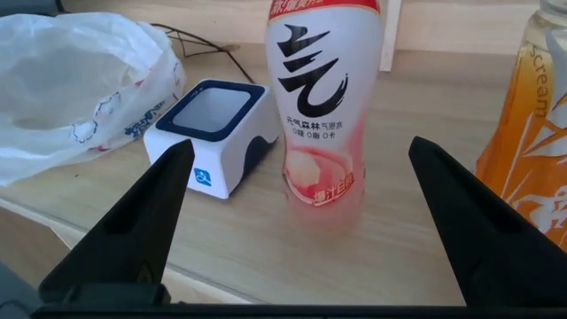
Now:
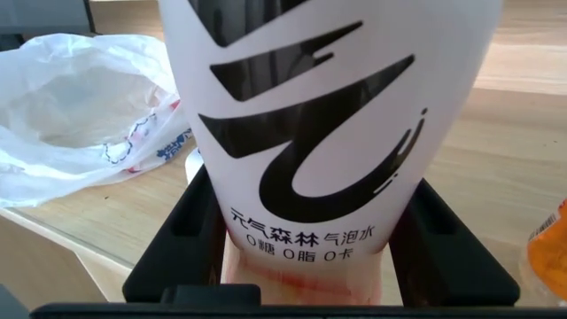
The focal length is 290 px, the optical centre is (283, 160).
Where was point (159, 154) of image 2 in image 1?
[126, 132]
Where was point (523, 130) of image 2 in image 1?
[482, 93]
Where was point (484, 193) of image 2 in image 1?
hidden
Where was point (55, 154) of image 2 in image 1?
[24, 136]
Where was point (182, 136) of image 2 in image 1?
[149, 113]
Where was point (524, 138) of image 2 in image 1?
[481, 101]
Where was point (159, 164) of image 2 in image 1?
[127, 141]
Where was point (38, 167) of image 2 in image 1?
[7, 150]
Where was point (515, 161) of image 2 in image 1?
[468, 123]
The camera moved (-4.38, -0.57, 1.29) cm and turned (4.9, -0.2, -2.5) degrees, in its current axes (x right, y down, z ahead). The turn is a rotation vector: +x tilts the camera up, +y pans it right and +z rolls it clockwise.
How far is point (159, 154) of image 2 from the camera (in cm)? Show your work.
Match in image 1: (126, 132)
Lens distortion: small
Corrected for the turn = (126, 132) rotated by (-4.9, 0.2, 2.5) degrees = (129, 150)
Shift in x = 129 - 159 = -30 px
Pixels from centre = 129 - 283 = -154 px
Depth = (focal length × move right - pixels from centre × move ahead) / shift = (290 × (-4.38) - (-154) × 1.29) / (-30) = (-1270.2 - (-198.66)) / (-30) = -1071.54 / (-30) = 35.7 cm
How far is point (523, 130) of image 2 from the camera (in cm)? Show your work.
Match in image 1: (482, 93)
Lens distortion: small
Corrected for the turn = (482, 93) rotated by (-4.9, 0.2, 2.5) degrees = (483, 127)
Shift in x = 483 - 523 = -40 px
Pixels from centre = 483 - 283 = 200 px
Depth = (focal length × move right - pixels from centre × move ahead) / shift = (290 × (-4.38) - 200 × 1.29) / (-40) = (-1270.2 - 258) / (-40) = -1528.2 / (-40) = 38.2 cm
